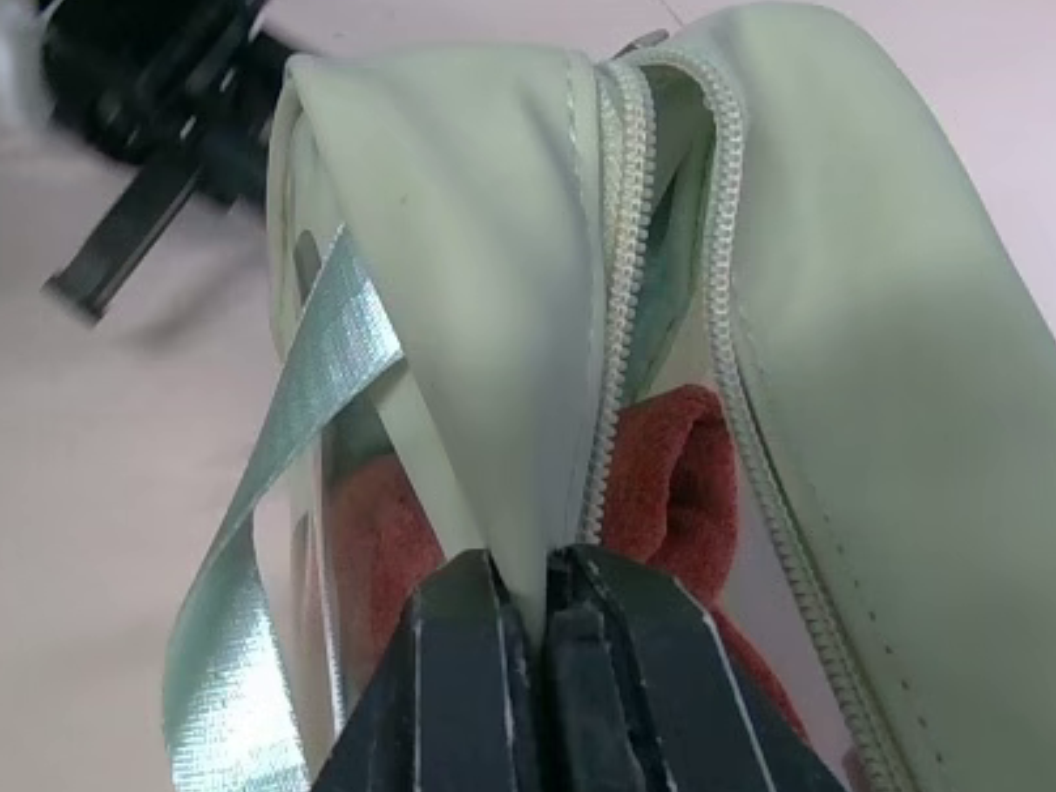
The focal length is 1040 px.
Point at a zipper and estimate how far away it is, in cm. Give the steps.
Position in the image: (626, 95)
Edges: (613, 459), (629, 62)
Size in the image = sqrt((629 - 613)**2 + (459 - 62)**2) = 397 px
Physical size ~ 4.6 cm
Distance = focal length * physical size / size in the image = 1040 * 4.6 / 397 = 12.1 cm
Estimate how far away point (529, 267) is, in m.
0.105
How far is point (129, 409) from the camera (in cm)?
26.3
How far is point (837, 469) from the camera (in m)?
0.108
